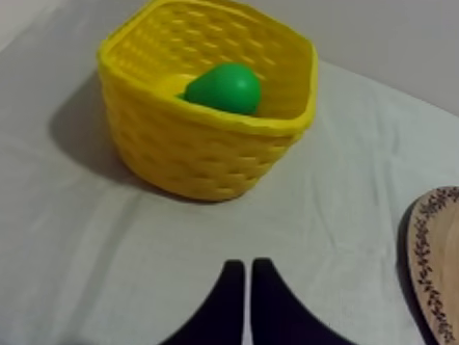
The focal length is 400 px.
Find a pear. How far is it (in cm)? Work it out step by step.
Position in the image: (223, 86)
Edge pixels: (198, 78), (261, 95)
Span in pixels = sqrt((261 - 198)^2 + (95 - 78)^2) = 65 px
Real span ≈ 7.2 cm
Depth = focal length * real span / span in pixels = 400 * 7.2 / 65 = 44.3 cm
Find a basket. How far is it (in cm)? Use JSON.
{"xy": [200, 150], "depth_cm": 31.9}
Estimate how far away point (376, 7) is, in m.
0.600
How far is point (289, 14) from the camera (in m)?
0.636
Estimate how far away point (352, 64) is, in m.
0.670
